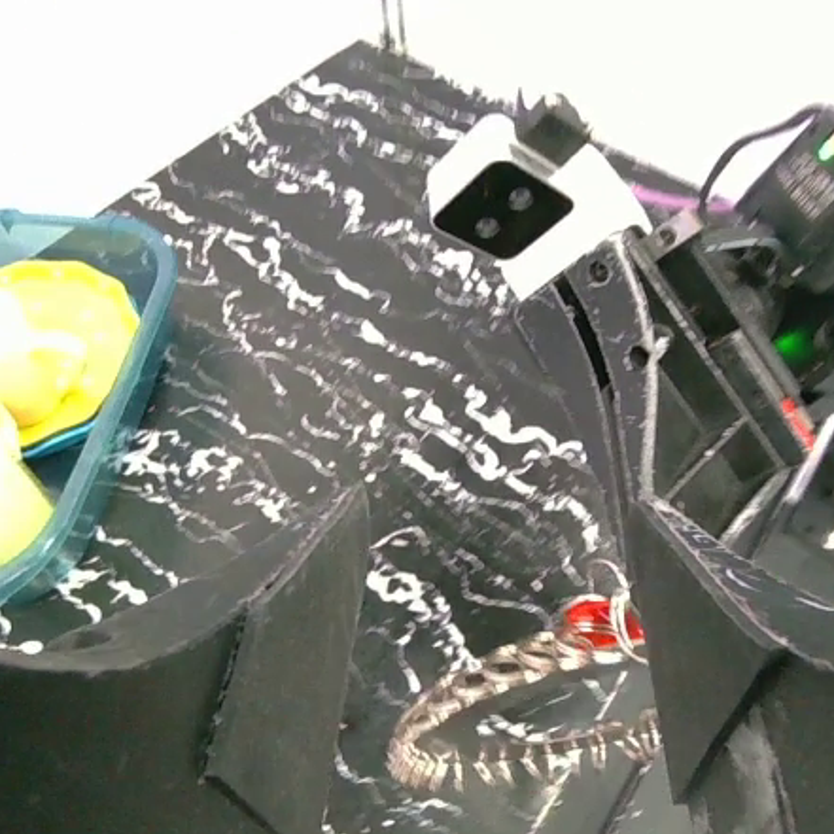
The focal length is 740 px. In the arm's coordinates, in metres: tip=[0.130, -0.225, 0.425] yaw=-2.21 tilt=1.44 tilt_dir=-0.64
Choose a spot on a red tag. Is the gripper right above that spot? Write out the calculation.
Red tag: at (592, 625)
Spot straight below the gripper: (488, 768)
Offset right in the image ≈ 0.029 m
Offset up in the image ≈ 0.001 m
Image right, in the arm's axes = (cos(yaw), sin(yaw)) = (cos(-2.21), sin(-2.21)) = (-0.597, -0.803)
Image up, in the arm's axes = (-sin(yaw), cos(yaw)) = (0.803, -0.597)
Move = offset right * image right + offset up * image up = 0.029 * (-0.597, -0.803) + 0.001 * (0.803, -0.597) = (-0.017, -0.024) m
New position = tip + move = (0.130, -0.225) + (-0.017, -0.024) = (0.113, -0.249) m
Distance to move = sqrt((-0.017)^2 + (-0.024)^2) = 0.029 m
Lined up (within 0.02 m)? 0.029 >= 0.02, so no
